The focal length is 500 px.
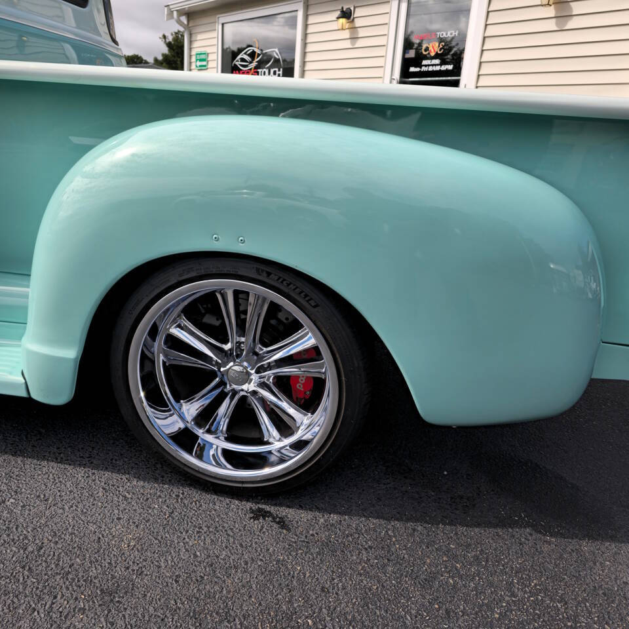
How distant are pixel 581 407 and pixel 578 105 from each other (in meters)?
1.54

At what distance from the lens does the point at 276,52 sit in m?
8.36

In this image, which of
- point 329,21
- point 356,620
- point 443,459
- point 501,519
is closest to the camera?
point 356,620

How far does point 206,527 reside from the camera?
1.52 meters

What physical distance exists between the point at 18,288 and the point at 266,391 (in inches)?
42.4

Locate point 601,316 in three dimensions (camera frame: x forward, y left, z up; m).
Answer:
(1.32, -0.76, 0.00)

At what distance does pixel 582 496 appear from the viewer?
172 centimetres

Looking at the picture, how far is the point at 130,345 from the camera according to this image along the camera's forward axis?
1515mm

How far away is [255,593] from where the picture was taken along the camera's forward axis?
51.9 inches

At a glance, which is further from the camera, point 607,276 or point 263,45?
point 263,45

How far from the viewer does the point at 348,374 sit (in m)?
1.42

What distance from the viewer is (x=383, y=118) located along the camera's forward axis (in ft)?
4.65

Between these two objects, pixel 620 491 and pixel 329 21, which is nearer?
pixel 620 491

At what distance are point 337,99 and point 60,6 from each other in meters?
2.16

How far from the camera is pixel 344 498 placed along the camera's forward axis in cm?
166

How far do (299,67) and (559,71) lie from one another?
4.13 metres

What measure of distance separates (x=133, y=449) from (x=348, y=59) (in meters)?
7.00

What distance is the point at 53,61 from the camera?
2.46m

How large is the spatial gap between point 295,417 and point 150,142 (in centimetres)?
93

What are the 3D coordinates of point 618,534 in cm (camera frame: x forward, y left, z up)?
(156, -95, -69)

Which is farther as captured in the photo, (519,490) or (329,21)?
(329,21)

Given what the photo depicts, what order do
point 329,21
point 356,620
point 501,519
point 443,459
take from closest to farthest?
point 356,620 < point 501,519 < point 443,459 < point 329,21

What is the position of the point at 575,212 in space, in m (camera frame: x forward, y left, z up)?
(1.28, -0.67, 0.26)
